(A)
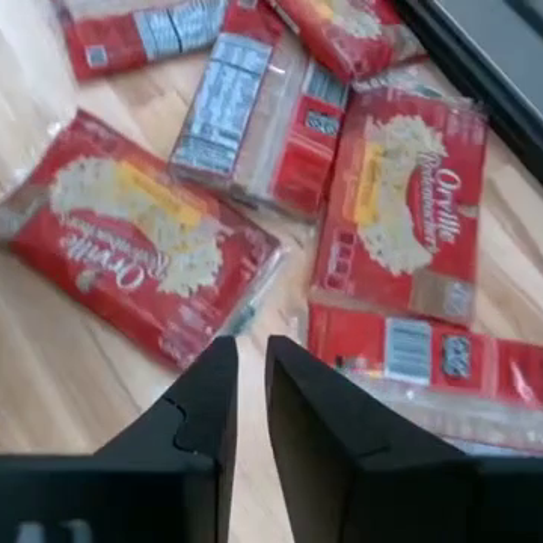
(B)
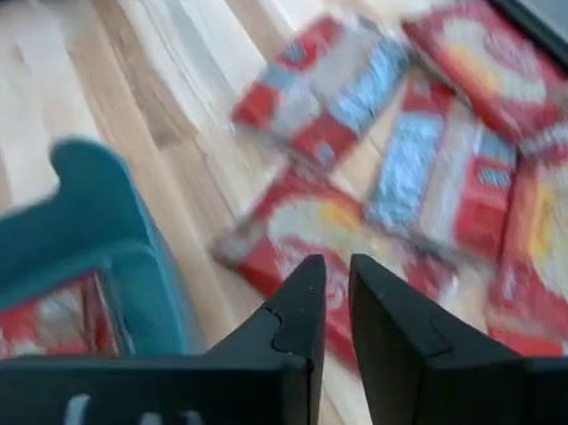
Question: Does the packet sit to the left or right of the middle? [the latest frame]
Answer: right

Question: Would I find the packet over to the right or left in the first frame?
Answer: left

